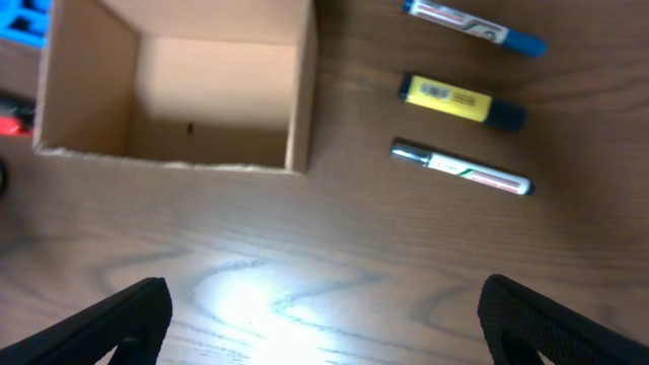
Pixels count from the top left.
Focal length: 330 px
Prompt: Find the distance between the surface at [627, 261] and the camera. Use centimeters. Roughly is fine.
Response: The surface at [627, 261] has a depth from the camera of 31 centimeters.

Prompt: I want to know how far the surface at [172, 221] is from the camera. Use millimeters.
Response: In camera coordinates, the surface at [172, 221] has a depth of 332 millimeters.

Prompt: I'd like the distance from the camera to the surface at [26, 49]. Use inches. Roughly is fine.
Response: From where the picture was taken, the surface at [26, 49] is about 14 inches away.

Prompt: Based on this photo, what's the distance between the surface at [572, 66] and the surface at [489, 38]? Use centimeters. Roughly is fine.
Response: A string stretched from the surface at [572, 66] to the surface at [489, 38] would measure 9 centimeters.

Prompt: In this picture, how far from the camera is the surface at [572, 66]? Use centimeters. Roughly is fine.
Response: The distance from the camera to the surface at [572, 66] is 32 centimeters.

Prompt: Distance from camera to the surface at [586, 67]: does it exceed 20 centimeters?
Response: Yes.

